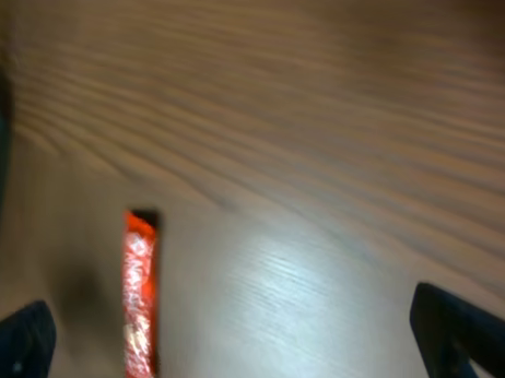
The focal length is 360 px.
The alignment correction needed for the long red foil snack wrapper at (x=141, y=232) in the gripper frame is 63 millimetres to the left and 71 millimetres down.
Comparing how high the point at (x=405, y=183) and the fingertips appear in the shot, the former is higher.
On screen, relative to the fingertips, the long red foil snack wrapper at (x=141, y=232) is higher.
